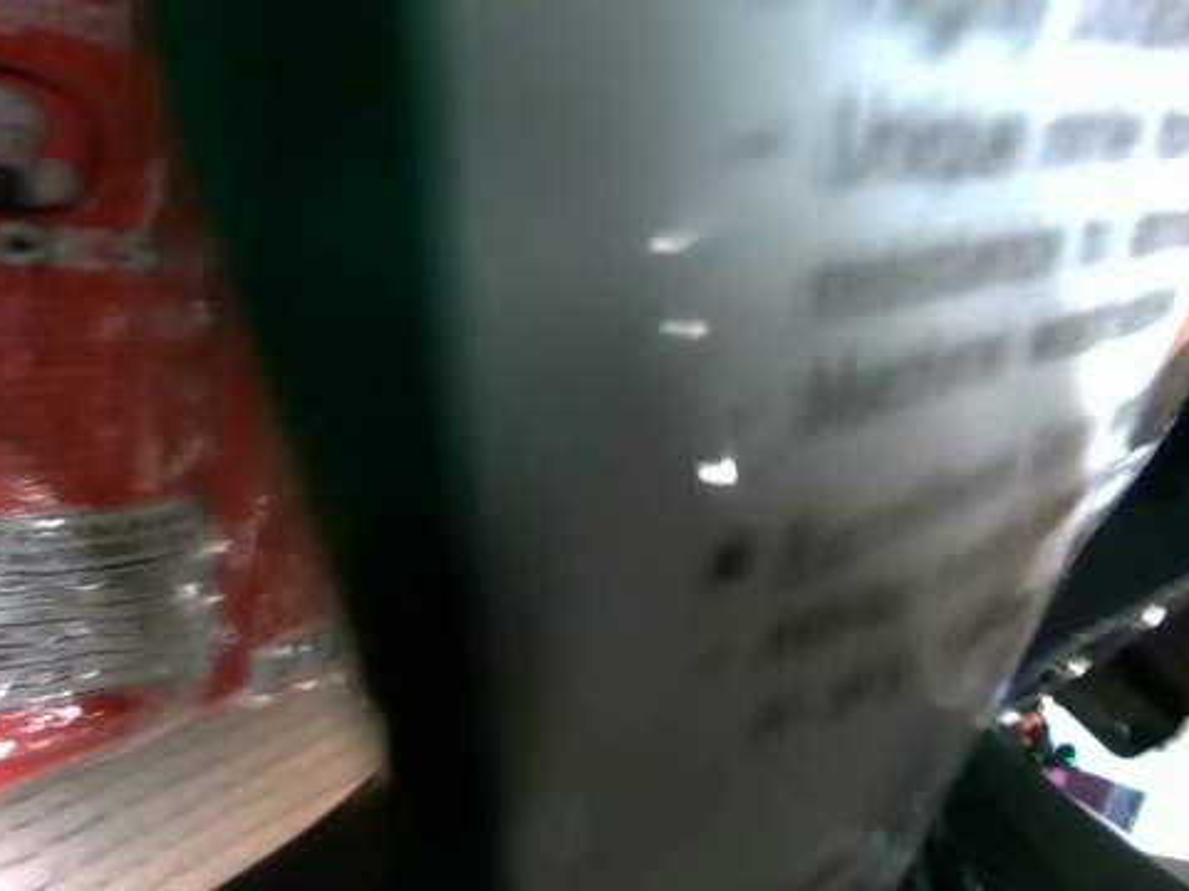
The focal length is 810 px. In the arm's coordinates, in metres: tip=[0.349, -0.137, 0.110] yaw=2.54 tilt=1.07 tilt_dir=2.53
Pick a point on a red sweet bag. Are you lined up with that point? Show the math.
Red sweet bag: at (117, 605)
Going straight down, the gripper lands at: (236, 533)
Offset right in the picture ≈ -0.019 m
Offset up in the picture ≈ -0.002 m
Picture right, in the arm's axes = (cos(yaw), sin(yaw)) = (cos(2.54), sin(2.54)) = (-0.824, 0.566)
Picture up, in the arm's axes = (-sin(yaw), cos(yaw)) = (-0.566, -0.824)
Move = offset right * picture right + offset up * picture up = -0.019 * (-0.824, 0.566) + (-0.002) * (-0.566, -0.824) = (0.017, -0.009) m
Goal = tip + move = (0.349, -0.137) + (0.017, -0.009) = (0.366, -0.146) m
Length of the move = sqrt(0.017^2 + (-0.009)^2) = 0.019 m
Lined up (within 0.02 m)? 0.019 < 0.02, so yes
